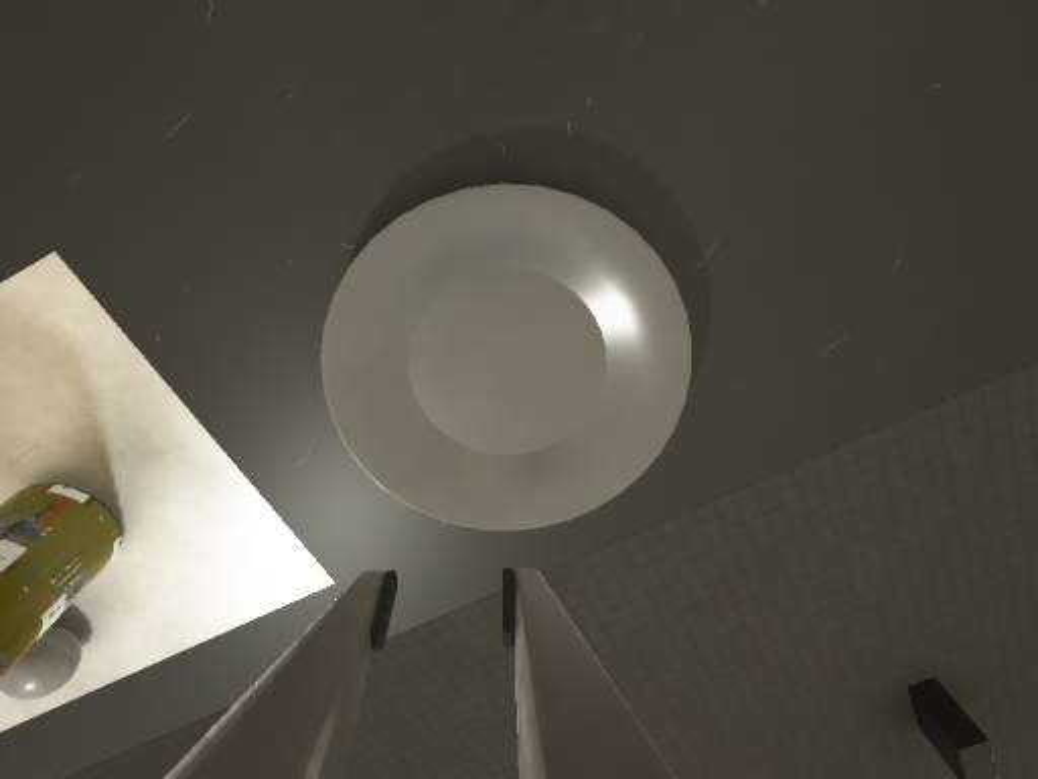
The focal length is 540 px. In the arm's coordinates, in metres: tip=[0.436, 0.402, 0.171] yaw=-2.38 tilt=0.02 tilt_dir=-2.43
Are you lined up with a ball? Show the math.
Ball: at (43, 666)
Where the gripper would land: (474, 310)
Error right in the image ≈ -0.275 m
Error up in the image ≈ -0.220 m
Image right, in the arm's axes = (cos(yaw), sin(yaw)) = (cos(-2.38), sin(-2.38)) = (-0.724, -0.690)
Image up, in the arm's axes = (-sin(yaw), cos(yaw)) = (0.690, -0.724)
Move = error right × image right + error up × image up = -0.275 × (-0.724, -0.690) + (-0.220) × (0.690, -0.724) = (0.047, 0.349) m
Goal = tip + move = (0.436, 0.402) + (0.047, 0.349) = (0.483, 0.751) m
Length of the move = √(0.047² + 0.349²) = 0.352 m
Lined up (within 0.02 m)? 0.352 ≥ 0.02, so no
